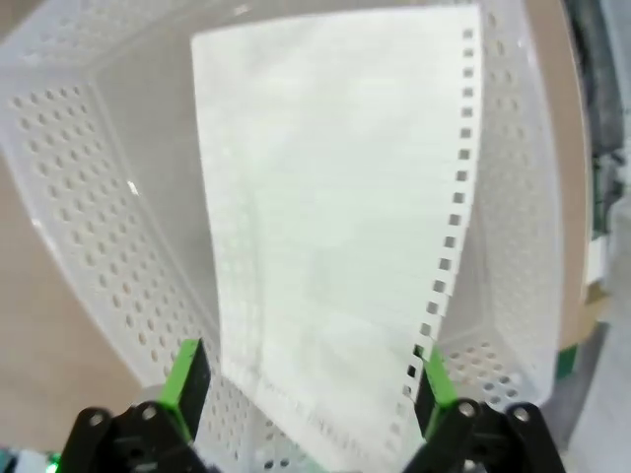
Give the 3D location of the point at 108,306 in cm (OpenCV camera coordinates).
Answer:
(-9.7, 2.9, 14.7)

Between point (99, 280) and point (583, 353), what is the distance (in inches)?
83.12

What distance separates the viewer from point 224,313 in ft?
0.742

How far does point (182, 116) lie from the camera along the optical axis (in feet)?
0.581

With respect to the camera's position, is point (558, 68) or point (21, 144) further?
point (558, 68)

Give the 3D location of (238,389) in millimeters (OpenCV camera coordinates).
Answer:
(-56, 103, 238)

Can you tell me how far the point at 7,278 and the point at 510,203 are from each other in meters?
0.357

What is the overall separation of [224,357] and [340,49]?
202 millimetres

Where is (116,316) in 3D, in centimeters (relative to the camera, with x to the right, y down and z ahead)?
(-9.5, 3.4, 15.0)

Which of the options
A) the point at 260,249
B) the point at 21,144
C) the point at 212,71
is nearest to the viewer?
the point at 21,144

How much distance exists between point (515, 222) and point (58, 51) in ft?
0.787

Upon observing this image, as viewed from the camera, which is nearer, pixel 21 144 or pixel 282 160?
pixel 21 144

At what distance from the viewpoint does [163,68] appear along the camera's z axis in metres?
0.166

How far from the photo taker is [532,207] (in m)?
0.147

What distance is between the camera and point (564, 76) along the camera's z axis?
6.76 inches

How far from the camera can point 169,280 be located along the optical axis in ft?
0.674

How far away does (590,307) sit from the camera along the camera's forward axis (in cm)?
96.8

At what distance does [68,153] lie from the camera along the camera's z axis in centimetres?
14.1

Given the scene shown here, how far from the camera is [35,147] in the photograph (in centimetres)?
11.9

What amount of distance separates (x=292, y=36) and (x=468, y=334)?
0.766 ft

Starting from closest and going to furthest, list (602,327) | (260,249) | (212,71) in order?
(212,71), (260,249), (602,327)

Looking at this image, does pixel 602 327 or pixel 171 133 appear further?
pixel 602 327

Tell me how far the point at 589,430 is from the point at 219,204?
2.678 metres
